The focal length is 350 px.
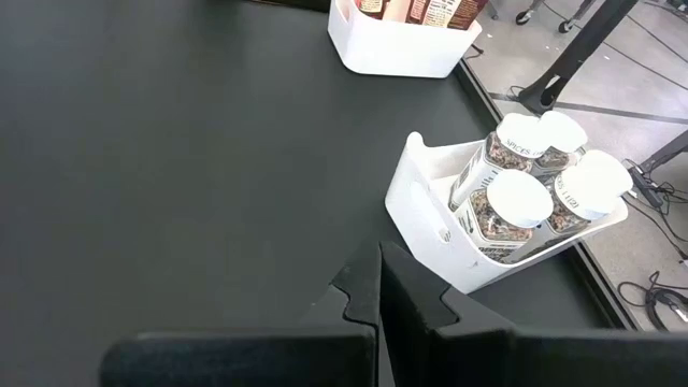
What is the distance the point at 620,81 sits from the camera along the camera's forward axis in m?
2.798

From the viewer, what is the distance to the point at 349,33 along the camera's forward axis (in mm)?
457

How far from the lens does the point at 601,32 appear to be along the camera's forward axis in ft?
6.111

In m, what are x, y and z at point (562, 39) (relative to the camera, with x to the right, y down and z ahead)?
(1.960, -1.405, 3.107)

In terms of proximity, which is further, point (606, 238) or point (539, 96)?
point (539, 96)

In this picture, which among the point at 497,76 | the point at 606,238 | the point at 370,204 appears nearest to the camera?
the point at 370,204

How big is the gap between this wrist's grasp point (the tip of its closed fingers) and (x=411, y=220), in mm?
213

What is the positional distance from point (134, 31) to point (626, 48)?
4.143 m

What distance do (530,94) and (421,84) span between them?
204.8 centimetres

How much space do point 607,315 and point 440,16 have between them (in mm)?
417

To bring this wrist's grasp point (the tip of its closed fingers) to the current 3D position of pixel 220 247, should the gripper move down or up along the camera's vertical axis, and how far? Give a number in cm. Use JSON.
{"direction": "down", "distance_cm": 2.4}

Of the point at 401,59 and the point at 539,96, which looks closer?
the point at 401,59

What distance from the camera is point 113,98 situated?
1.121ft

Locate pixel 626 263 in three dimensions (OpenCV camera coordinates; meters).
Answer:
(1.270, 0.309, 1.558)

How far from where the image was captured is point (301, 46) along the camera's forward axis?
0.490 meters

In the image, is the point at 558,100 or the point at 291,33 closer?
the point at 291,33

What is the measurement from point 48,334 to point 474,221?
0.972 ft

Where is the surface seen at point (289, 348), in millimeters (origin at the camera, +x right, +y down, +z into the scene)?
(-5, 15, 34)

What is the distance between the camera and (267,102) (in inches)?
15.78

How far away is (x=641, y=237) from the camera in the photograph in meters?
1.705

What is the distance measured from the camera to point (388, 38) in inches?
17.70

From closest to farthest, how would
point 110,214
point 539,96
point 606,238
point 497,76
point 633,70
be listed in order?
point 110,214
point 606,238
point 539,96
point 497,76
point 633,70

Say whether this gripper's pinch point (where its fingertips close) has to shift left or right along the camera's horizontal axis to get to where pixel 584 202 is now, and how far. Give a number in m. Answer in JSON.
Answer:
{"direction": "right", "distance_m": 0.175}

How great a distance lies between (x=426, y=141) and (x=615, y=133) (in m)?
2.448

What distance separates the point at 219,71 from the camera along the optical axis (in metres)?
0.410

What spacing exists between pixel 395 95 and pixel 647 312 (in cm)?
161.0

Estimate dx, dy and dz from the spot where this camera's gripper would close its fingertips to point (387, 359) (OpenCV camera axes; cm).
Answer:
(2.2, 10.7, 15.7)
